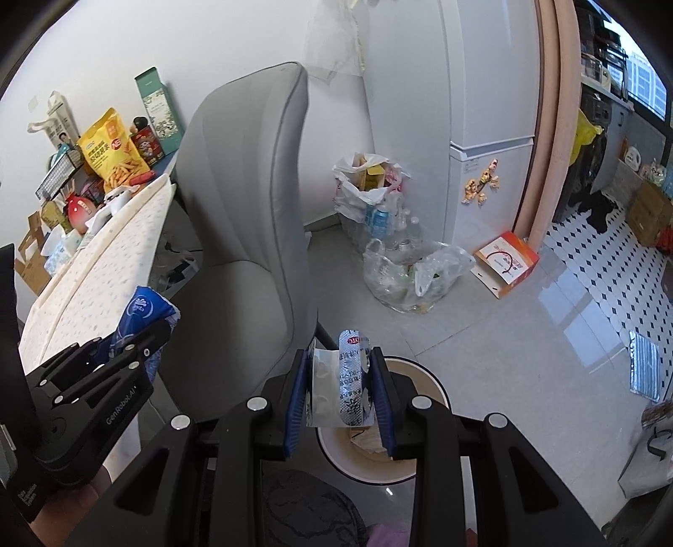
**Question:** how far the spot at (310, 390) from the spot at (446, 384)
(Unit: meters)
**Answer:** ~0.829 m

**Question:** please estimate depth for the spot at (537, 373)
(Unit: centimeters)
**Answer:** ~71.2 cm

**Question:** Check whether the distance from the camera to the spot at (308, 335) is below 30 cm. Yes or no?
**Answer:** no

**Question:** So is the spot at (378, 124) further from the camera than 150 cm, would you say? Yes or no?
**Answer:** no

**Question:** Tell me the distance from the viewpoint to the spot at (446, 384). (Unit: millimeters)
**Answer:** ~787 mm

